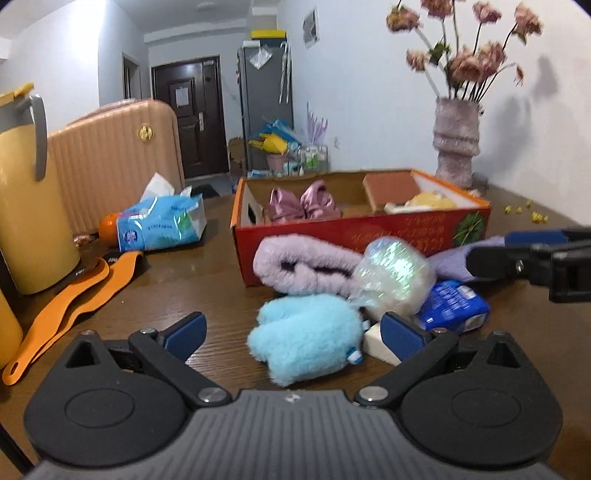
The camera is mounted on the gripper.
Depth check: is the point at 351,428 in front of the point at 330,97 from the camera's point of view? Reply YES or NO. YES.
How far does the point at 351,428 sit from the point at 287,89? 3.22 metres.
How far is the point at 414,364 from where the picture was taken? 0.07 metres.
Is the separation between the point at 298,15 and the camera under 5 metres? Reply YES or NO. YES.
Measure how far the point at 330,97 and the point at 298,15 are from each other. 1.15 metres.
